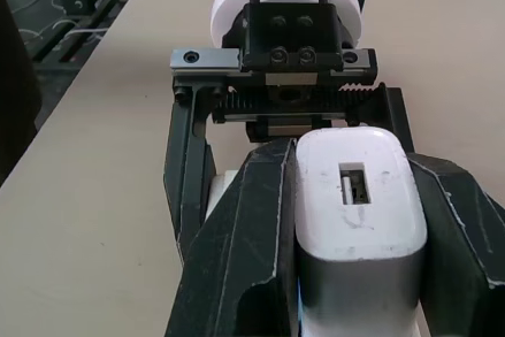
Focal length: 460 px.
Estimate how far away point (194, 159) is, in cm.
14.3
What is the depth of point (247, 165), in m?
0.081
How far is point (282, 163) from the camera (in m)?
0.081
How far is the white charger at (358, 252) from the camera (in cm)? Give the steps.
Actual span ≈ 2.0 cm
Endpoints: (300, 253), (424, 251)
Span in pixels = √((424 − 300)² + (253 − 251)²) = 124 px
Depth = focal length × actual span / span in pixels = 460 × 2.0 / 124 = 7.4 cm
